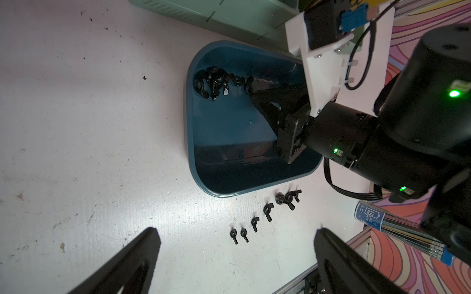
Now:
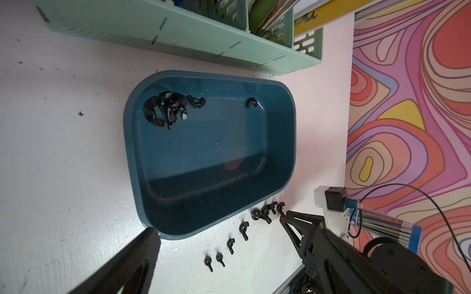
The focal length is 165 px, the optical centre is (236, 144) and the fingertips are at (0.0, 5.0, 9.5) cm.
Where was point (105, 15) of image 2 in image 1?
out of view
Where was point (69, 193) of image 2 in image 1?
[130, 145]
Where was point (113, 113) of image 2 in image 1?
[169, 81]
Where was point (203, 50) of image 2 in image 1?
[249, 30]
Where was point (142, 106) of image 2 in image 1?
[193, 77]
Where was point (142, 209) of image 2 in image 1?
[194, 163]
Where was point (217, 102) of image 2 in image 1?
[254, 83]
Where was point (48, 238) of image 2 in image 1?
[111, 181]
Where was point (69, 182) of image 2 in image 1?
[131, 136]
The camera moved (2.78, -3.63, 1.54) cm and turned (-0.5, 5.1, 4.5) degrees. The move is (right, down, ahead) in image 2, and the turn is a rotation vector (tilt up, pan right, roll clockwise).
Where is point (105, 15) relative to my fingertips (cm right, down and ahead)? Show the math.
Match in image 1: out of view, so can't triangulate
Estimated depth ~ 12.9 cm
Right of the camera ~ -10.3 cm
Down from the camera ~ -9.5 cm
Offset = (right, down, depth) - fingertips = (-10.3, -9.5, 12.9) - (0.0, 5.0, 9.5) = (-10.3, -14.5, 3.4) cm
Between the fingers? no
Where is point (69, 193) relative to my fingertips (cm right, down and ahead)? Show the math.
Match in image 1: (130, 145)
Lens distortion: small, but non-square pixels can throw off triangulation
Estimated depth ~ 16.7 cm
Right of the camera ~ -17.0 cm
Down from the camera ~ 4.7 cm
Offset = (right, down, depth) - fingertips = (-17.0, 4.7, 16.7) - (0.0, 5.0, 9.5) = (-17.0, -0.3, 7.2) cm
Between the fingers? no
